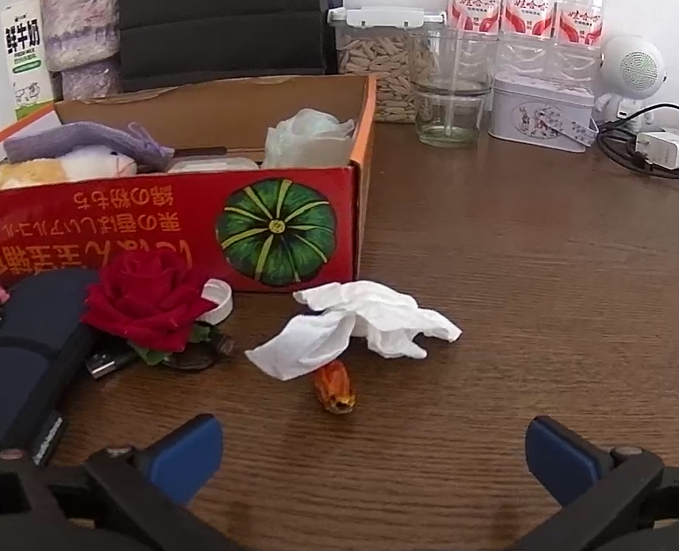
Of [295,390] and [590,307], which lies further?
[590,307]

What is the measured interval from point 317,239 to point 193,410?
9.8 cm

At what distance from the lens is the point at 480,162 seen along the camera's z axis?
42.0 cm

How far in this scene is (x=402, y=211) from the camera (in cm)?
33.7

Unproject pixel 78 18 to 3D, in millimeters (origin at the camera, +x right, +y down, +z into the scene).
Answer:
(-324, -316, 485)

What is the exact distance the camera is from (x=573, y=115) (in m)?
0.438

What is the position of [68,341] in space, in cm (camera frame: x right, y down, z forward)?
(-12.0, 2.7, 19.4)

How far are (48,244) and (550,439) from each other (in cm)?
26.6

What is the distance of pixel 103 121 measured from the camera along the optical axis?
1.431 feet

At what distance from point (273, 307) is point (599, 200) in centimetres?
27.5

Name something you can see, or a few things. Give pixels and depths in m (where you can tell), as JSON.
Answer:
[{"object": "box", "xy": [123, 236], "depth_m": 0.242}, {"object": "glass", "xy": [452, 90]}, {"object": "tin", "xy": [542, 117], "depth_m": 0.448}, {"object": "orange scrap", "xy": [334, 387], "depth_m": 0.184}, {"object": "crumpled tissue", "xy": [356, 329]}]

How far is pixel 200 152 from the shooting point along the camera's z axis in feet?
1.460

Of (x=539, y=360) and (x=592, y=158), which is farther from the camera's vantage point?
(x=592, y=158)

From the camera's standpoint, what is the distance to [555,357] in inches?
8.30

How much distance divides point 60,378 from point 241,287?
10.6 centimetres

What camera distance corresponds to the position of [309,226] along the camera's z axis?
0.759 ft

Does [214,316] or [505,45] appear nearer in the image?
[214,316]

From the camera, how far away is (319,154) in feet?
1.009
